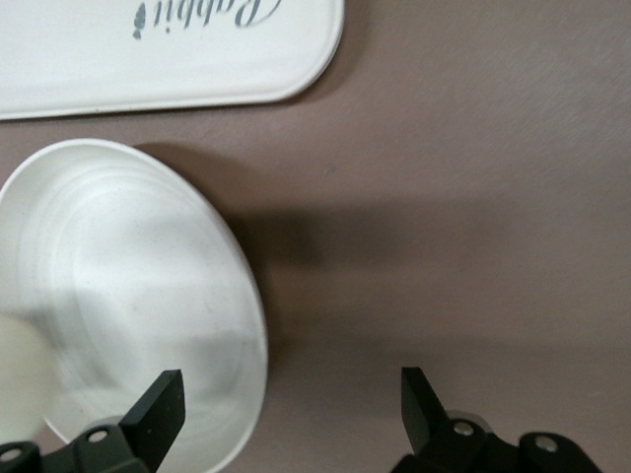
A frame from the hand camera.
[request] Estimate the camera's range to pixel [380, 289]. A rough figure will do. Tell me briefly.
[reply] The camera is 0.18 m from pixel [380, 289].
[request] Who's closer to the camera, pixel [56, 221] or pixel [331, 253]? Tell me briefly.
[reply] Pixel [331, 253] is nearer the lens.
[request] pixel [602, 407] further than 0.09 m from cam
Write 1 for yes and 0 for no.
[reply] 1
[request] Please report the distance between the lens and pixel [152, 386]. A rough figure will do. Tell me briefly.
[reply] 0.13 m.
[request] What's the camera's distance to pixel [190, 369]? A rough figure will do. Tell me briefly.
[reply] 0.22 m, roughly.
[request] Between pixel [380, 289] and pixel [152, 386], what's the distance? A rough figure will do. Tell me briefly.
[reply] Close to 0.10 m.
